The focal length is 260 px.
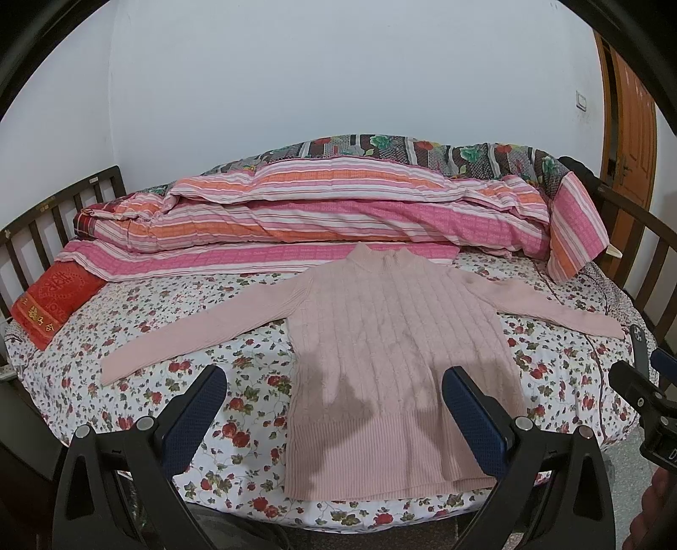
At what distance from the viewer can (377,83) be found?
64.3cm

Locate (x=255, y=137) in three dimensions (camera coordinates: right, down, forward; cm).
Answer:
(-28.3, -56.3, 78.1)

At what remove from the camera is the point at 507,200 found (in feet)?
1.804

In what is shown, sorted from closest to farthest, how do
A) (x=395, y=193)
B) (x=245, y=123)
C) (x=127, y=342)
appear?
(x=127, y=342)
(x=395, y=193)
(x=245, y=123)

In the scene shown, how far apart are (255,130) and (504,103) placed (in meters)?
0.951

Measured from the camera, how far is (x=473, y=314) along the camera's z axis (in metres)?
0.425

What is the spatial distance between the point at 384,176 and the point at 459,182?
233 mm

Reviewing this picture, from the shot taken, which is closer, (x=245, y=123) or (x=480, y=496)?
(x=480, y=496)

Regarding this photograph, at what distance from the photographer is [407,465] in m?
0.244

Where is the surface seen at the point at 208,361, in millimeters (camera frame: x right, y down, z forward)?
(-197, 105, 364)

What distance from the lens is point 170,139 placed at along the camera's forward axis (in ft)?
2.552

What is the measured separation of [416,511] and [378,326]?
0.946ft

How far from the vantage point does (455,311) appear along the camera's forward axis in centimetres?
43.4

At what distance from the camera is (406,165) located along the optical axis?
24.71 inches

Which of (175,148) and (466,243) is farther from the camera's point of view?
(175,148)

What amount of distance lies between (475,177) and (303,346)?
0.680 meters

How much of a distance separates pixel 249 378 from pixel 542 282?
0.709 metres

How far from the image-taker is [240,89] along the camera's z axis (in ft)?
2.219

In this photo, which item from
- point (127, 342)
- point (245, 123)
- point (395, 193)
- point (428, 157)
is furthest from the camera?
point (245, 123)

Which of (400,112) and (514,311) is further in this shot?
(400,112)

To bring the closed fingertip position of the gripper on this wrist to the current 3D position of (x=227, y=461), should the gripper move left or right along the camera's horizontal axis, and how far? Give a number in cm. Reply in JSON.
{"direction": "left", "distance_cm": 13.0}

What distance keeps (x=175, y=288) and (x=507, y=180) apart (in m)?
0.936

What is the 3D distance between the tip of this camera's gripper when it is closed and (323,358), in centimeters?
24.5

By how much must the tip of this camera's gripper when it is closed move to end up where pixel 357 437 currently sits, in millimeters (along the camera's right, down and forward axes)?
(27, 134, 143)

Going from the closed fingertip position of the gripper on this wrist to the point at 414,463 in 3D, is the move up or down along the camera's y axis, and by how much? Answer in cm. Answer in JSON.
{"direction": "down", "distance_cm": 16.1}

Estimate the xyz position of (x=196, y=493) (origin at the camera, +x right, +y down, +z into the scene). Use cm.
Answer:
(-16.1, 23.3, 20.5)

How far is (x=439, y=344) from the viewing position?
0.368 metres
